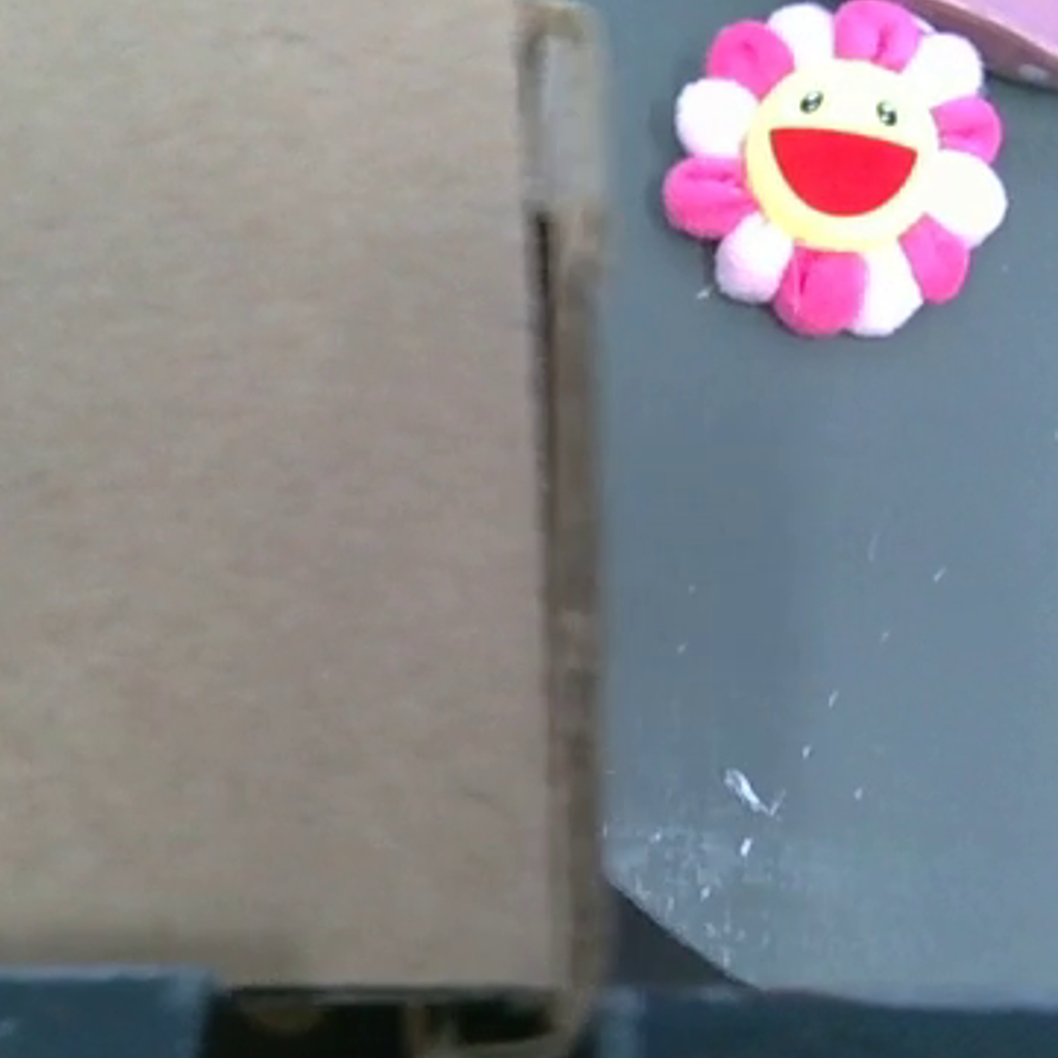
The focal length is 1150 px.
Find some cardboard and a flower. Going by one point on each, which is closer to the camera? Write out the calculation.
Cardboard: pixel (71, 452), depth ≈ 6.2 cm
Flower: pixel (839, 133), depth ≈ 23.3 cm
Depths: 6.2 < 23.3
Closer to the camera: cardboard
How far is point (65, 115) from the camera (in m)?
0.067
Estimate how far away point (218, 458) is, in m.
0.062
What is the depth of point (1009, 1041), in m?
0.032
